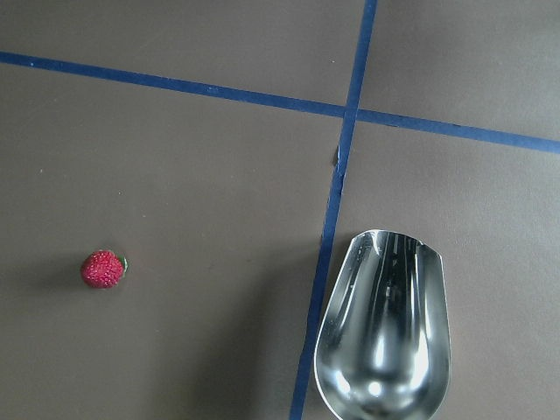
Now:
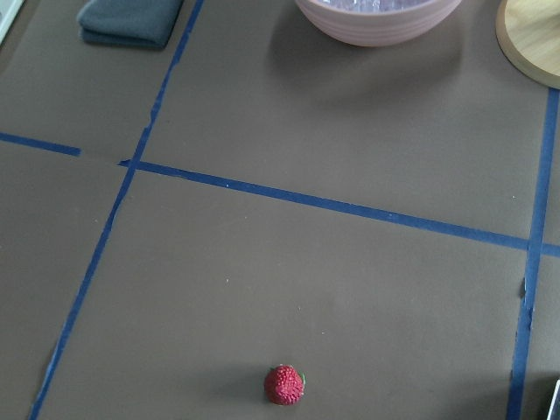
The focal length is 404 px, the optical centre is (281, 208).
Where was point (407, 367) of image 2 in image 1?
[226, 241]
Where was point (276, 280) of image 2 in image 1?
[93, 166]
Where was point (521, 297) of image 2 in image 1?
[335, 164]
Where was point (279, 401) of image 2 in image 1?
[93, 284]
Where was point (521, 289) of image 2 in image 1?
[334, 156]
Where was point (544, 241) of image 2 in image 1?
[360, 107]
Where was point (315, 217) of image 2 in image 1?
[131, 95]
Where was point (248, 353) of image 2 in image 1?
[69, 243]
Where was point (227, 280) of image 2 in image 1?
[40, 170]
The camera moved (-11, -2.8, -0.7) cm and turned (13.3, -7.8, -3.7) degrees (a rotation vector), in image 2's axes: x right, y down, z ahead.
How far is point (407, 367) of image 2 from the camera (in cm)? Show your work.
In image 1: (226, 241)
Lens distortion: small
Corrected for the turn = (226, 241) rotated by (-13.3, 7.8, 3.7) degrees = (275, 336)
Parallax in x = 275 - 407 = -132 px
Pixels from centre = 275 - 281 = -6 px
Depth = (focal length * move right - pixels from centre * move ahead) / parallax = (404 * (-11) - (-6) * (-0.7)) / (-132) = (-4444 - 4.2) / (-132) = -4448.2 / (-132) = 33.7 cm
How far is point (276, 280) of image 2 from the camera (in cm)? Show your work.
In image 1: (93, 166)
Lens distortion: small
Corrected for the turn = (93, 166) rotated by (-13.3, 7.8, 3.7) degrees = (156, 250)
Parallax in x = 156 - 276 = -120 px
Pixels from centre = 156 - 281 = -125 px
Depth = (focal length * move right - pixels from centre * move ahead) / parallax = (404 * (-11) - (-125) * (-0.7)) / (-120) = (-4444 - 87.5) / (-120) = -4531.5 / (-120) = 37.8 cm
